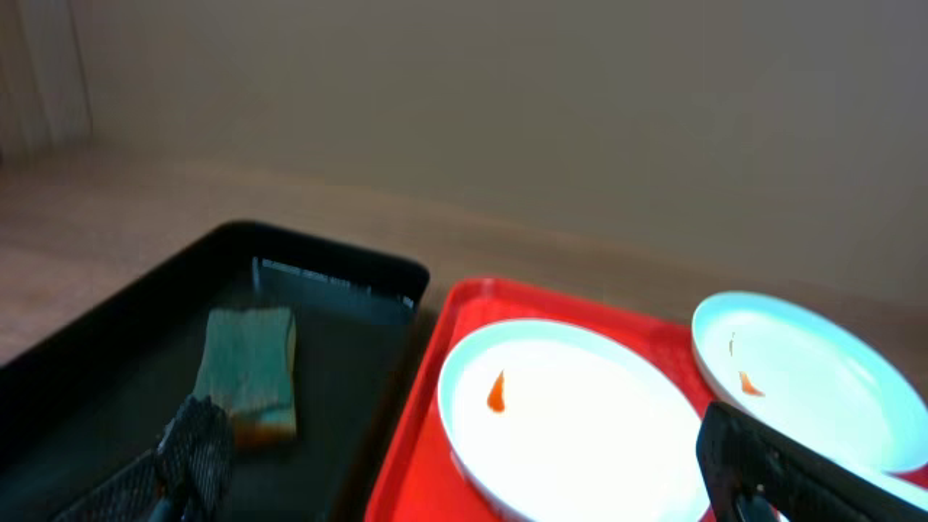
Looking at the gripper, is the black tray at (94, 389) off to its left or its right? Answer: left
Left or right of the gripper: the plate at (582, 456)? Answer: right
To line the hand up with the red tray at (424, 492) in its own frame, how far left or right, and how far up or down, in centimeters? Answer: left by 2.3cm; down by 15.9cm
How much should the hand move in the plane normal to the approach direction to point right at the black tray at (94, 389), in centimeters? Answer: left by 22.1cm; down by 11.8cm
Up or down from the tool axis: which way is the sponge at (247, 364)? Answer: down
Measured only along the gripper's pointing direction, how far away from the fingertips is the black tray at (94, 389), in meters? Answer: 0.144m
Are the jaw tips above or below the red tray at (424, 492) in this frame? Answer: above
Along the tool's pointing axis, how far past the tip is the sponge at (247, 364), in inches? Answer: 6.1in
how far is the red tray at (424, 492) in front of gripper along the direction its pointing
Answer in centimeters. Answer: 10.8cm
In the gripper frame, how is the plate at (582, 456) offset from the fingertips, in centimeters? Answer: right by 7.6cm; down by 17.5cm; forward by 14.8cm
